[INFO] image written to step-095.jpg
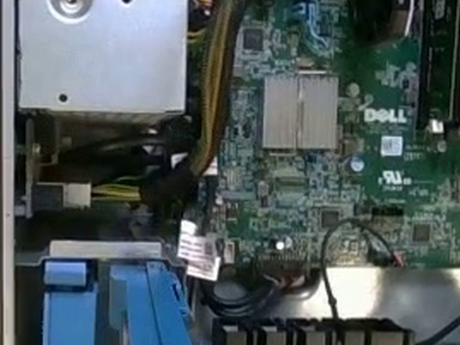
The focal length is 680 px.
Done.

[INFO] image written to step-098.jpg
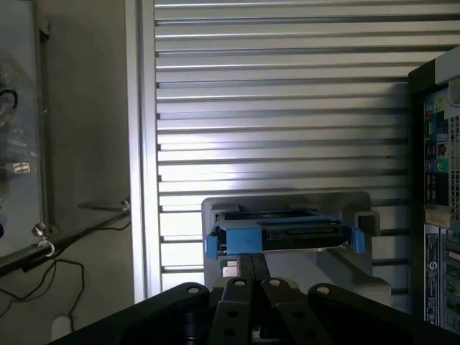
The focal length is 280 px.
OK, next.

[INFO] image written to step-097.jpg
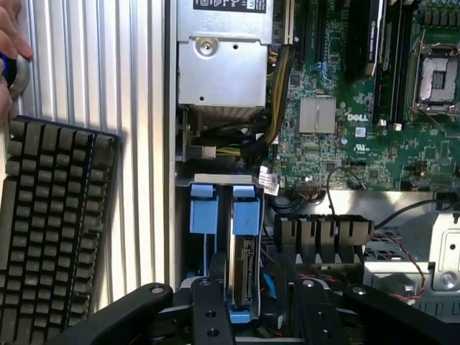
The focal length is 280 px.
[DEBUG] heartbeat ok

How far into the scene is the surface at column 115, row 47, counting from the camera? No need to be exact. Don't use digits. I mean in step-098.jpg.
one hundred nineteen centimetres
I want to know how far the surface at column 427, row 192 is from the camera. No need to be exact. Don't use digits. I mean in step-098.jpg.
thirty-four centimetres
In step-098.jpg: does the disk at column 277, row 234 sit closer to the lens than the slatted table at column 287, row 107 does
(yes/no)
yes
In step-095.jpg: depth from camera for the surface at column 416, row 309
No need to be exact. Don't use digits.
forty-six centimetres
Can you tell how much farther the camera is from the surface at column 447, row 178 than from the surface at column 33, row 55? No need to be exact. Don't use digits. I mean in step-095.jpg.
twenty centimetres
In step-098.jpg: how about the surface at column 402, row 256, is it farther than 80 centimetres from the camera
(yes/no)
no
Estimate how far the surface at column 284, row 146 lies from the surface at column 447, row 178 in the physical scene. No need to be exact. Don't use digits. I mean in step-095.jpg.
eleven centimetres
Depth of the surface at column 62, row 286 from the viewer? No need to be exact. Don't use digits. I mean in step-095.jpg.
twenty-six centimetres
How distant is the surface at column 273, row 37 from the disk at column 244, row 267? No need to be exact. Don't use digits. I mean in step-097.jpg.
twenty-seven centimetres
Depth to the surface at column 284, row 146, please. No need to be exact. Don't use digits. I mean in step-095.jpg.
forty-one centimetres
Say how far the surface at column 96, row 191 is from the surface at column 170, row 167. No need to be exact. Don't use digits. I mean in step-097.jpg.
eighteen centimetres
